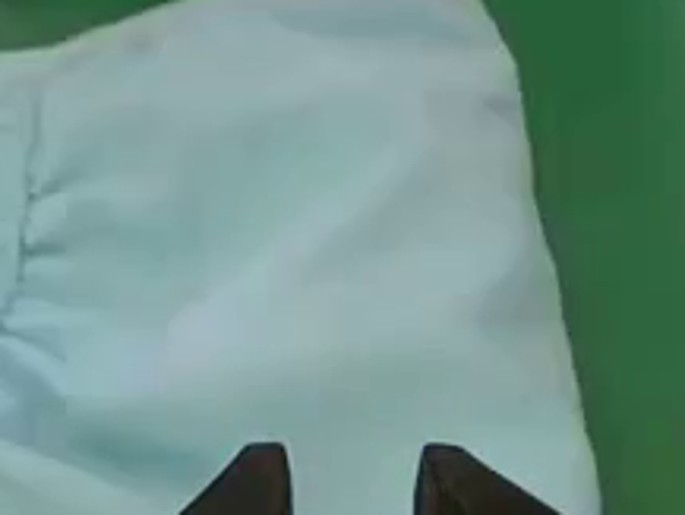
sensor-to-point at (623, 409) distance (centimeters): 25.0
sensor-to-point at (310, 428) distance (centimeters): 19.8
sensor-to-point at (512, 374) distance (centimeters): 20.5
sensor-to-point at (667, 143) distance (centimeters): 29.7
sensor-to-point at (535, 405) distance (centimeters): 20.2
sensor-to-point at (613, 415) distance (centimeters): 25.0
